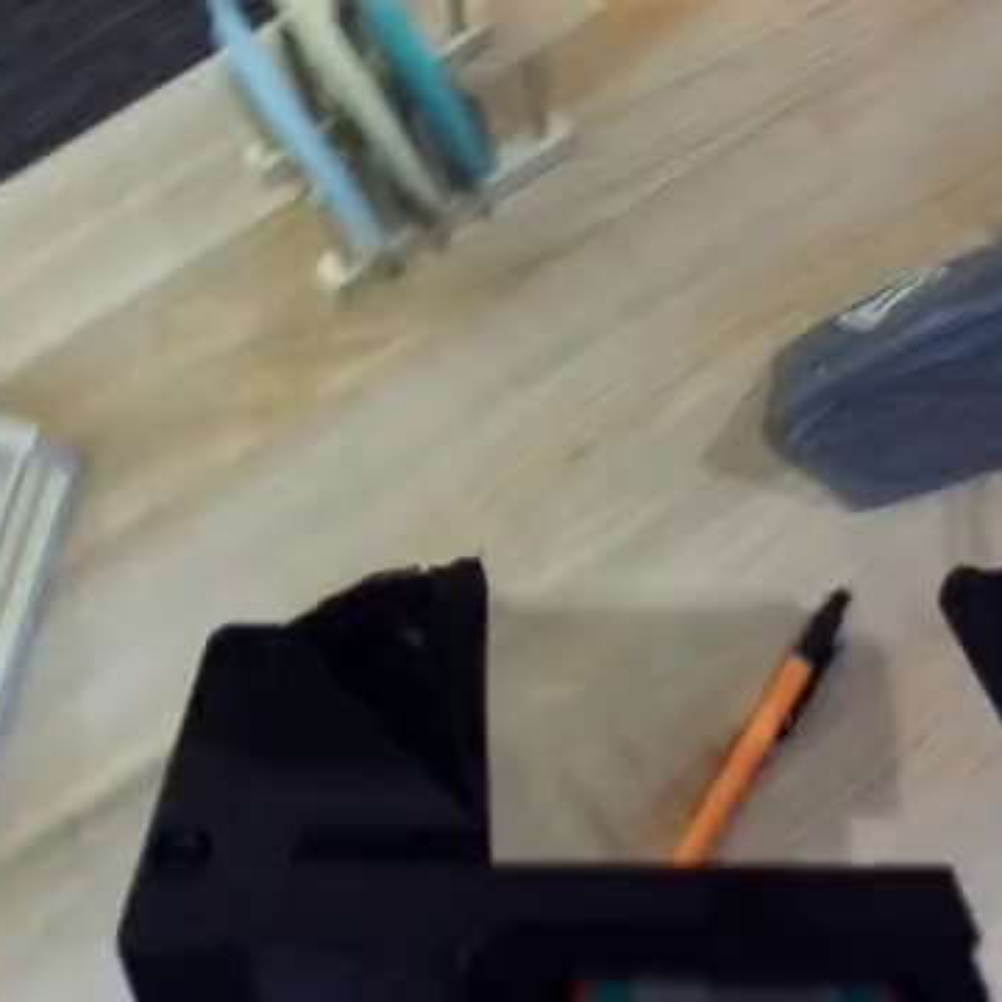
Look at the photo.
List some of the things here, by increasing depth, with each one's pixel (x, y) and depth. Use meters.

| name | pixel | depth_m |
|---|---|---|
| light blue plate | [263, 82] | 0.350 |
| orange pen | [775, 713] | 0.394 |

